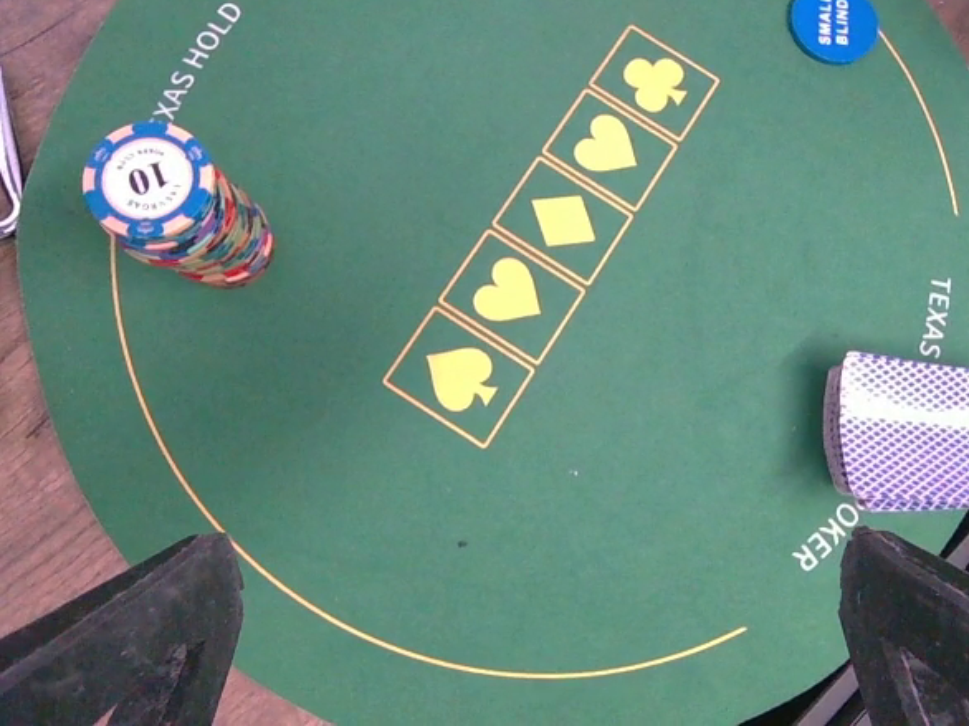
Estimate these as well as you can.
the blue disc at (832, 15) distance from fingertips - 36.4 centimeters
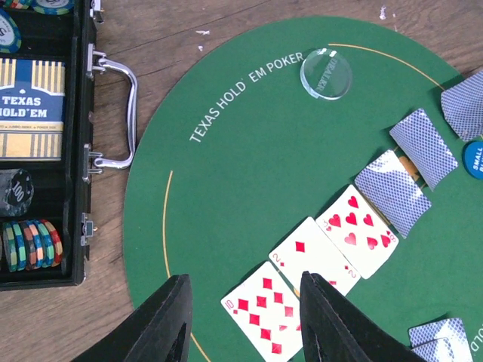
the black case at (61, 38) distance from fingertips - 31.1 centimeters
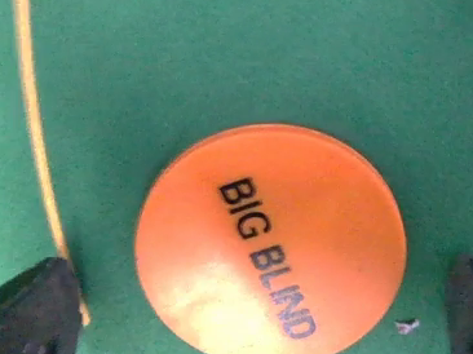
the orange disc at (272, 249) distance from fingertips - 0.9 centimeters
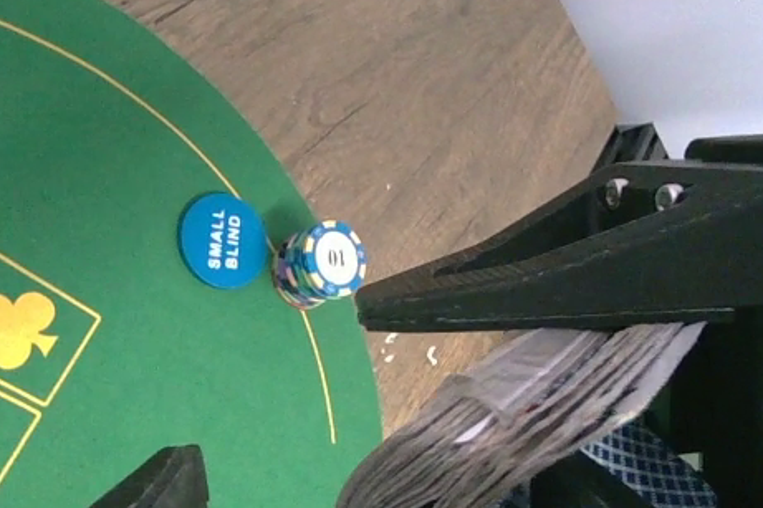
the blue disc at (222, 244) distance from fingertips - 24.4 centimeters
